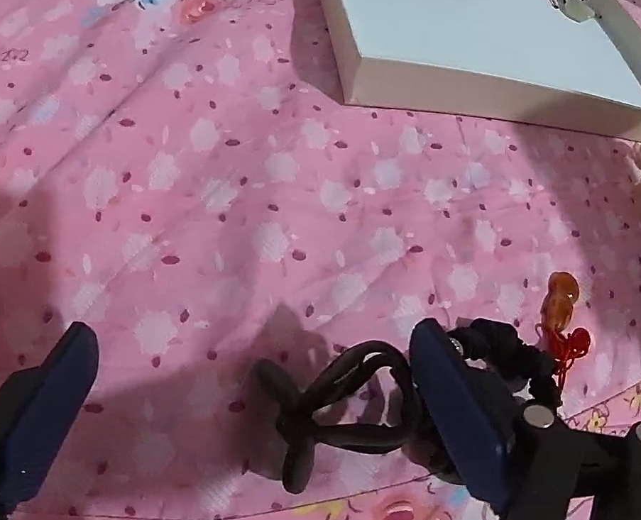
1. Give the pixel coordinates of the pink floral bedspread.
(181, 157)
